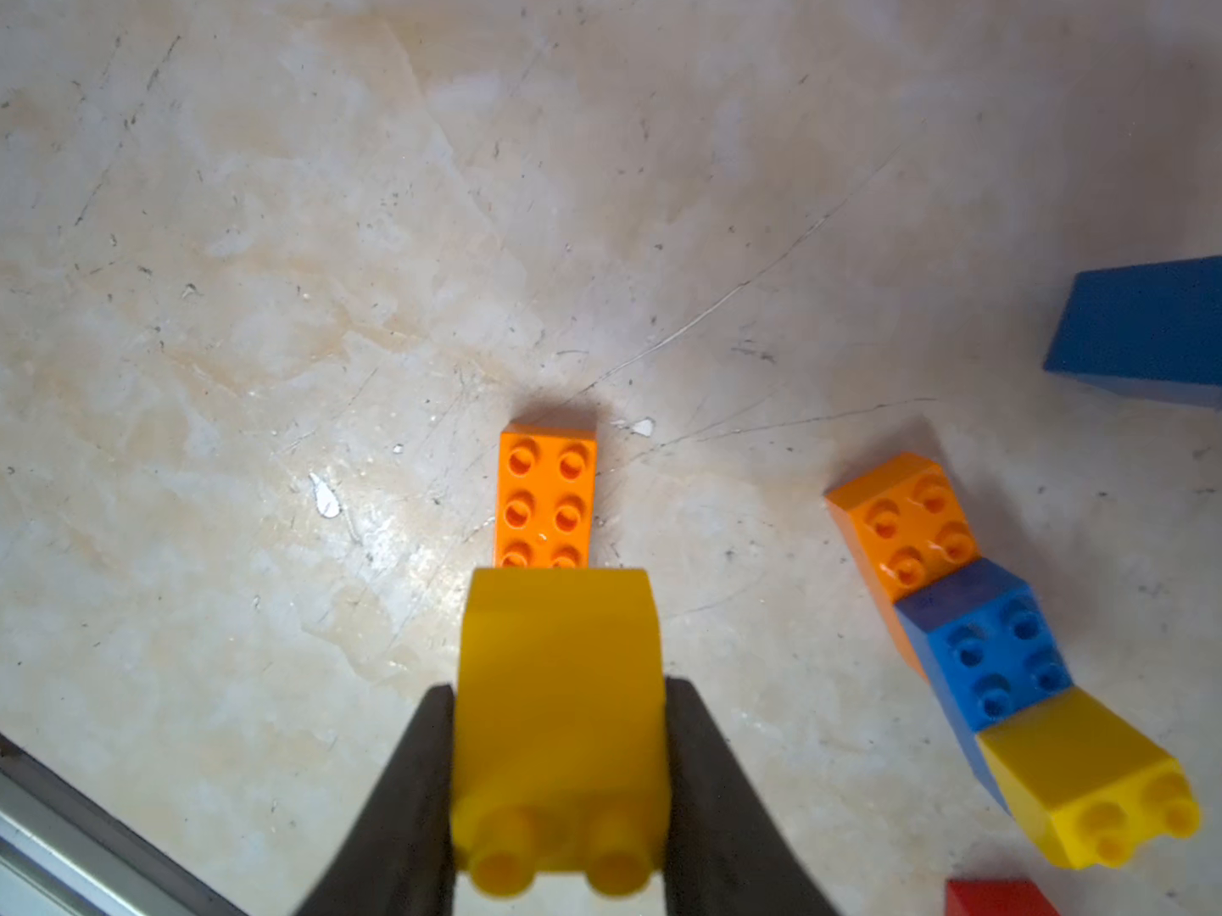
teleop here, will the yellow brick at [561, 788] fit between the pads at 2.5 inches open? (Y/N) Y
